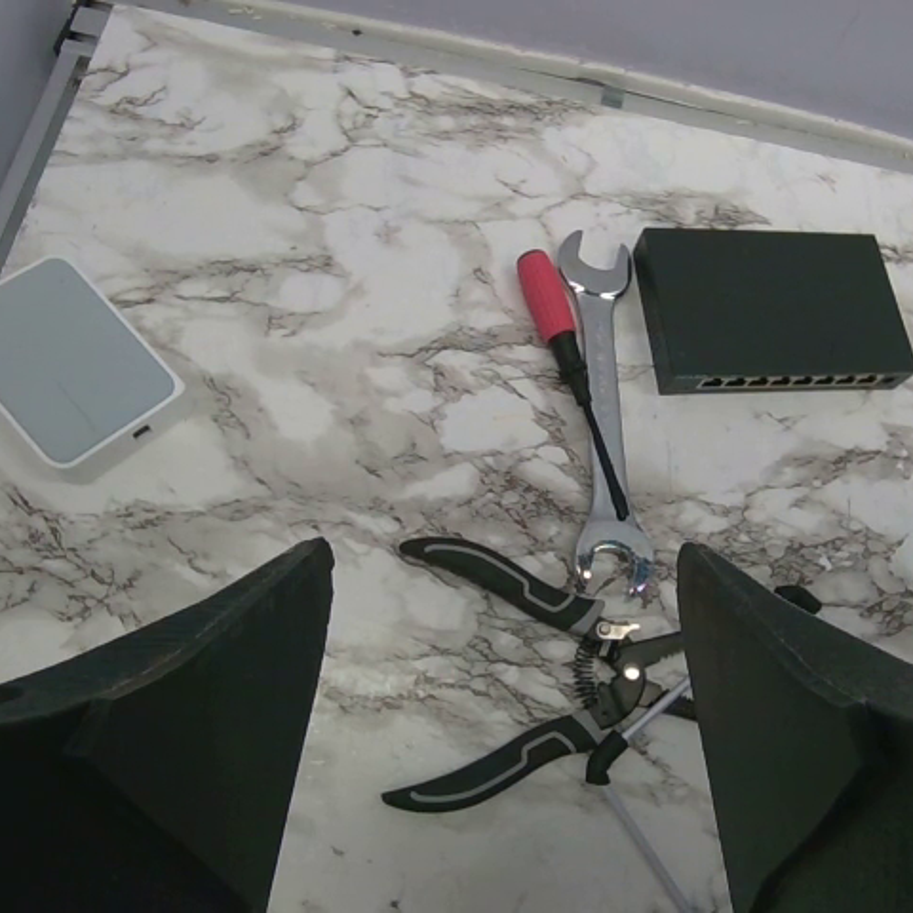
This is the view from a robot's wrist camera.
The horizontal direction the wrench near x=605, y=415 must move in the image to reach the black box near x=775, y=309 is right.
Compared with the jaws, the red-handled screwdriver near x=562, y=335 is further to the right in the image.
